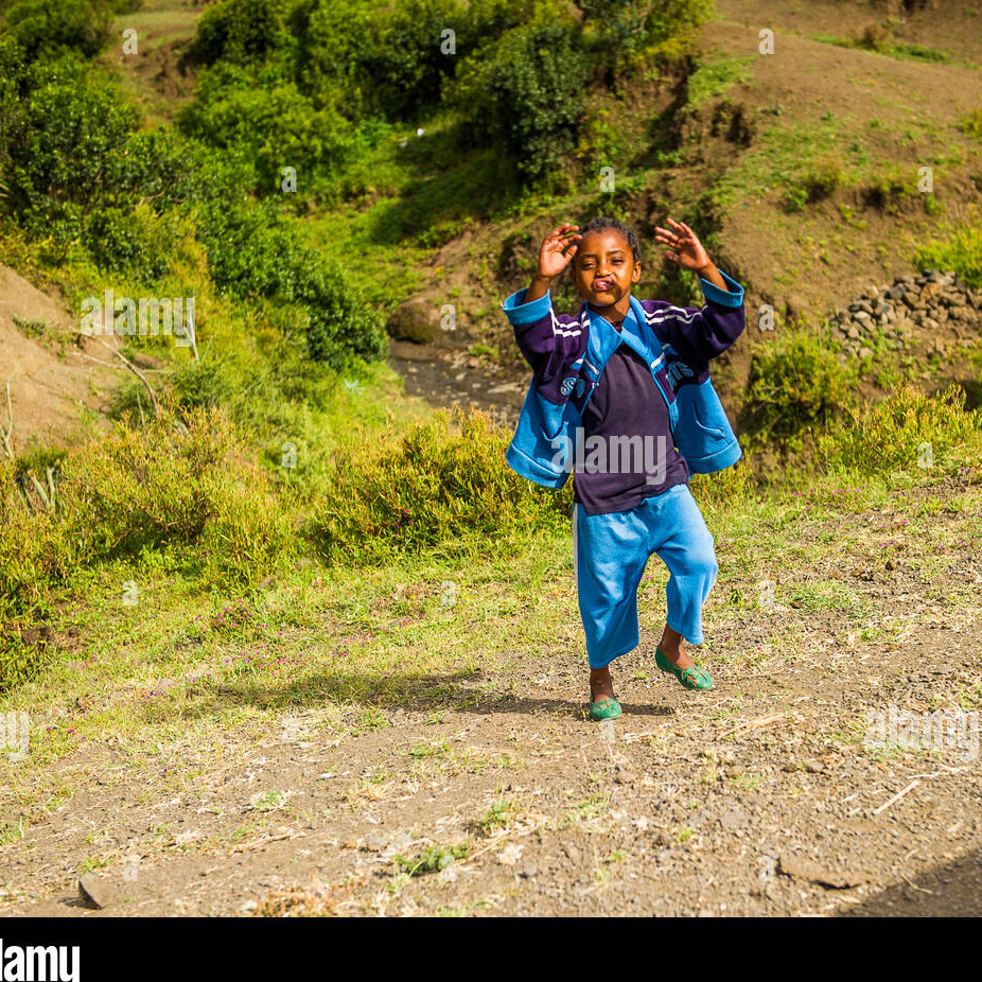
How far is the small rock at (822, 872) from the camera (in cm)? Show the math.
Opposite edges: (777, 862), (864, 883)
Real size ≈ 24.3 cm
Size in the image = √((864 - 777)² + (883 - 862)²) = 89 px
Focal length ≈ 990 px
Depth = focal length × real size / size in the image = 990 × 24.3 / 89 = 270.3 cm
